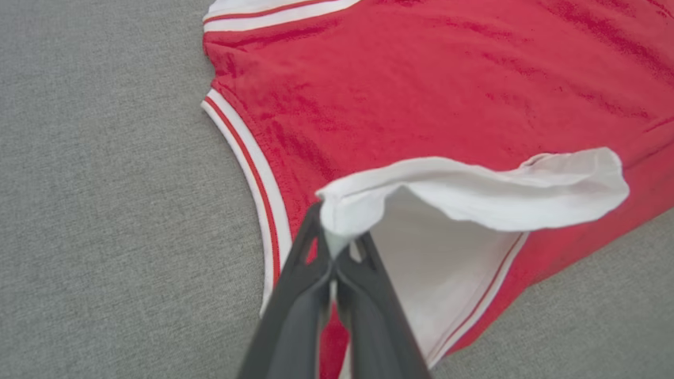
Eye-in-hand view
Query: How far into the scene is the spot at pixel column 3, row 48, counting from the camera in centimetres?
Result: 25.5cm
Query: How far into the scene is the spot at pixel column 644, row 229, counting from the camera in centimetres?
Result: 25.5cm
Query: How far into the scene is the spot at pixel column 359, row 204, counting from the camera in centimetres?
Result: 9.5cm
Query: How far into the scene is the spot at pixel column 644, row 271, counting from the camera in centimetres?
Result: 24.5cm
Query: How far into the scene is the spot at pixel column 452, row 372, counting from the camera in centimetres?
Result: 19.9cm
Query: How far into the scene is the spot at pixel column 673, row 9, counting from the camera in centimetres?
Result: 35.0cm
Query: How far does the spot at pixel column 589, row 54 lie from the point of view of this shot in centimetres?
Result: 31.6cm
